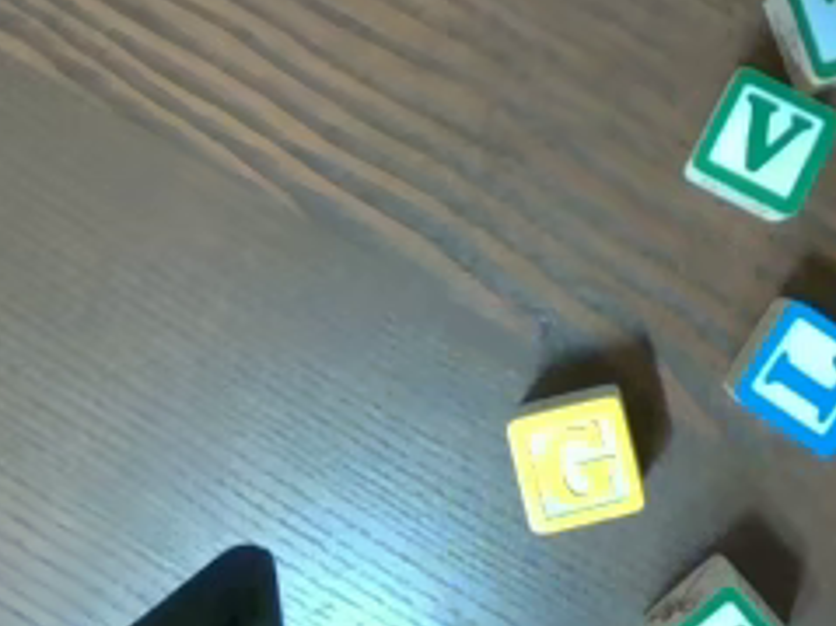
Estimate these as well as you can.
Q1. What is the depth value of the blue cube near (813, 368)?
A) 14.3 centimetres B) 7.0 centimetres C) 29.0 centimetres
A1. C

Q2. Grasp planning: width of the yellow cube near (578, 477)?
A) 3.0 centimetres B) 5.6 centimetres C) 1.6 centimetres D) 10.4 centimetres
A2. A

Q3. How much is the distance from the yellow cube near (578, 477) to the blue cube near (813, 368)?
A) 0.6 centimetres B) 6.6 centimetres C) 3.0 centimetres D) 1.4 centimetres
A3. B

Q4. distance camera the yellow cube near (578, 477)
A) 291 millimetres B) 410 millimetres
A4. A

